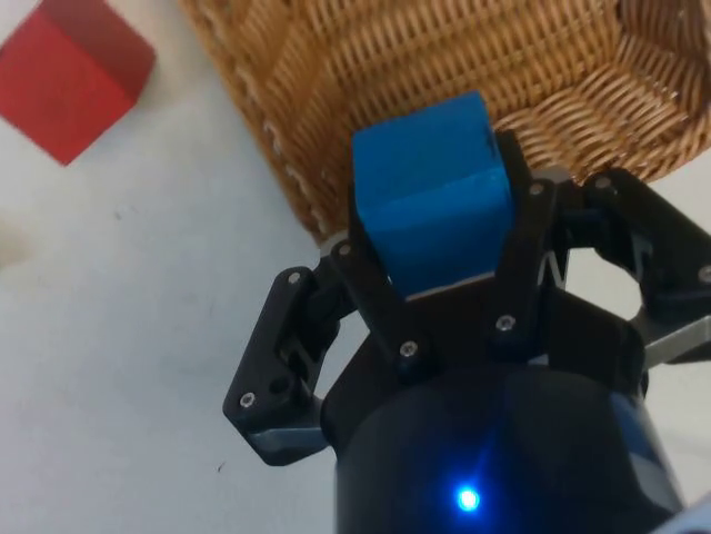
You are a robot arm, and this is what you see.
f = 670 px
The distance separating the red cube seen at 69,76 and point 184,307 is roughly 18.4 centimetres.
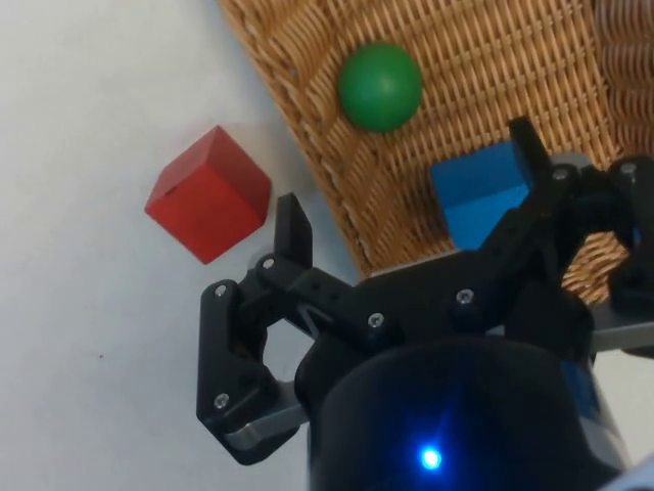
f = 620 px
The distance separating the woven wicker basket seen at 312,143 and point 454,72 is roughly 9.1 centimetres.
